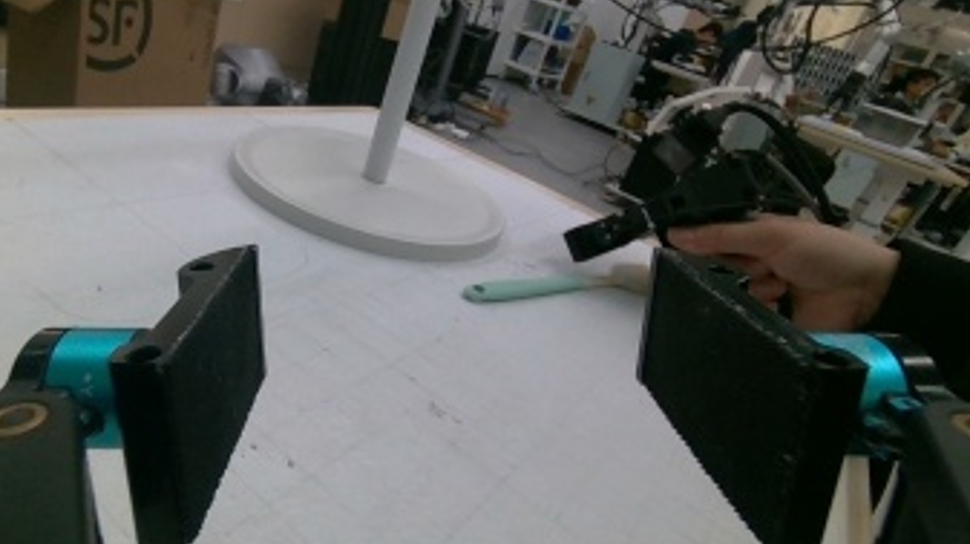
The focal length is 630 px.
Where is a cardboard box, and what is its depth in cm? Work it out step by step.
Pixel: (113, 41)
Opposite edges: (10, 30), (214, 30)
Size in pixels = 214 - 10 = 204 px
Real size ~ 55.4 cm
Depth = focal length * real size / size in pixels = 630 * 55.4 / 204 = 171.1 cm
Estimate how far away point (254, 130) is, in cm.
49.1
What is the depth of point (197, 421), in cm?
7.7
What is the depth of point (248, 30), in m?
3.045
